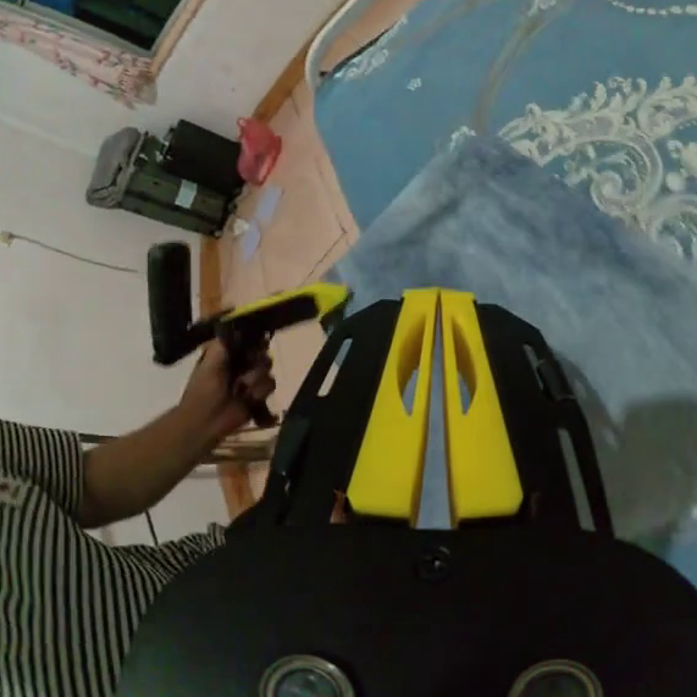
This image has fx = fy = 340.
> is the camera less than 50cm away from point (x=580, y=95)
yes
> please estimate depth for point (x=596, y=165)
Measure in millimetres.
252mm
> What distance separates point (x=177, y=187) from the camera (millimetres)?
2773mm
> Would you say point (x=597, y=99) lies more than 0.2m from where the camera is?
yes
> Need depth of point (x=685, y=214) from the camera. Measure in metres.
0.187m
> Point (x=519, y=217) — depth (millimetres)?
280mm
